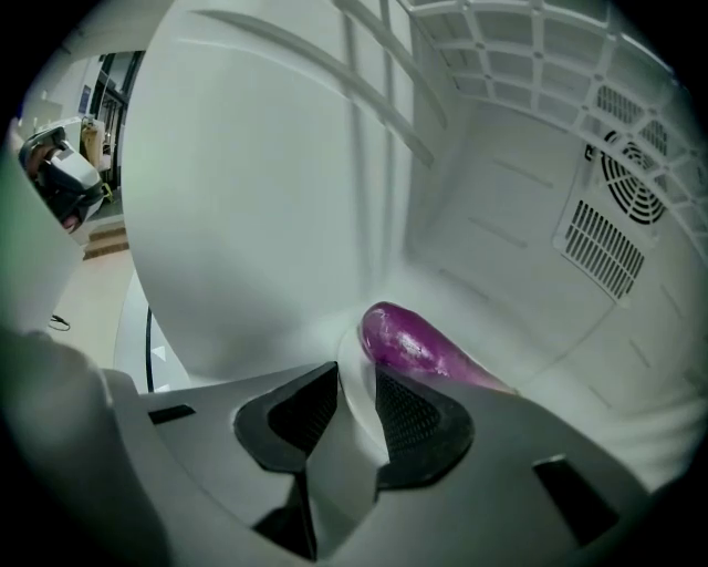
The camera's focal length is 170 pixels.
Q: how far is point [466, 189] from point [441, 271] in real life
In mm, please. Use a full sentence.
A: As the crow flies, point [441, 271] to point [466, 189] is 88 mm.
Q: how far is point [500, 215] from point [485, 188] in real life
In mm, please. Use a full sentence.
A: As the crow flies, point [485, 188] to point [500, 215] is 29 mm.
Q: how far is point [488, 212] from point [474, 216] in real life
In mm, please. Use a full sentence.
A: As the crow flies, point [474, 216] to point [488, 212] is 14 mm.
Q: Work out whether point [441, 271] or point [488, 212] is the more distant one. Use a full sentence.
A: Between point [441, 271] and point [488, 212], the object deeper in the scene is point [441, 271].
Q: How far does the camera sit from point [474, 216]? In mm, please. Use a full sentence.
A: The distance between the lens and point [474, 216] is 136 mm.
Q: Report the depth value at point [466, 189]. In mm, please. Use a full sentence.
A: The z-distance from the camera to point [466, 189] is 134 mm.
